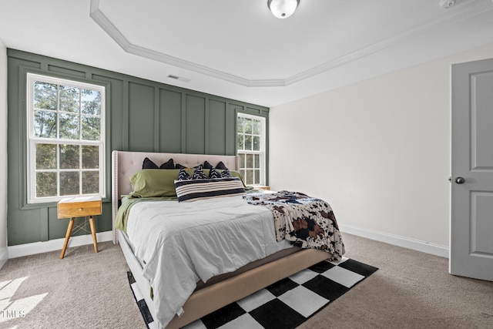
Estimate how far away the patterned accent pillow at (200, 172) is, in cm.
298.8
